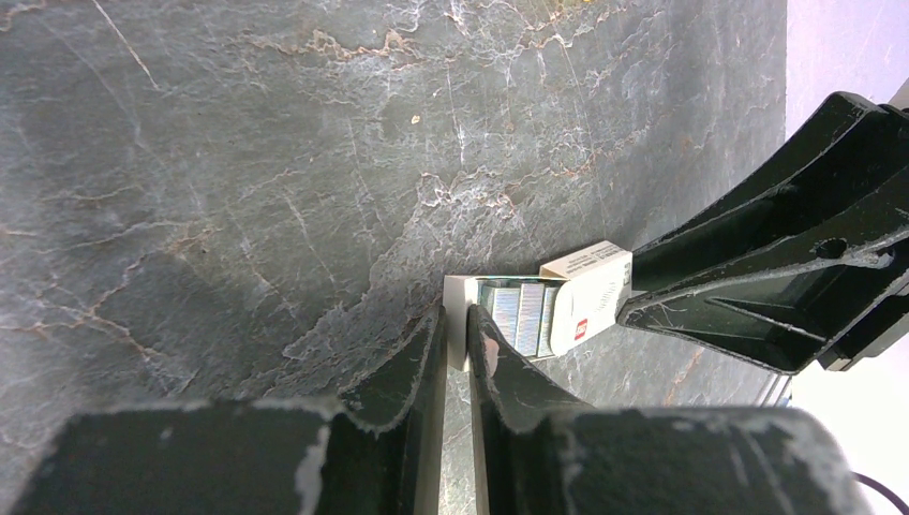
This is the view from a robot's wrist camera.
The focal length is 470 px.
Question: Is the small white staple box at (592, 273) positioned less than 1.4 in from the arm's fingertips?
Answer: No

